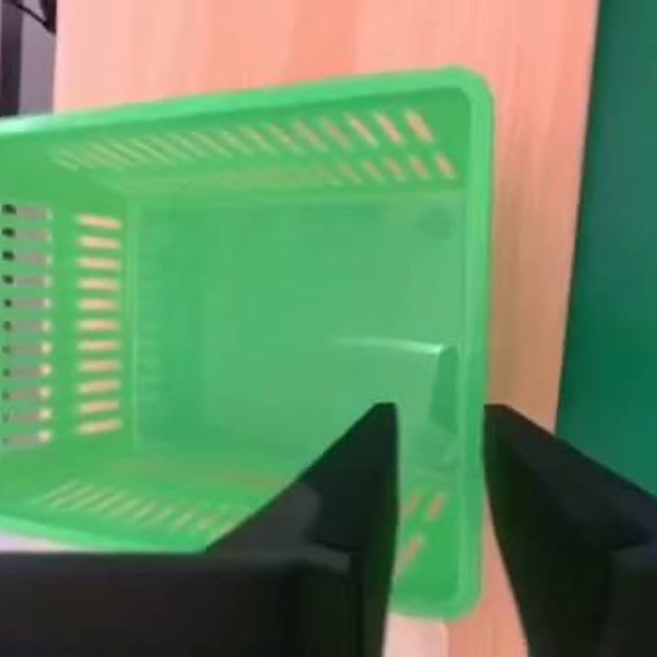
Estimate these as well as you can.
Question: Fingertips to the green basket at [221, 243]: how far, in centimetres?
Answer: My estimate: 11.4 centimetres.

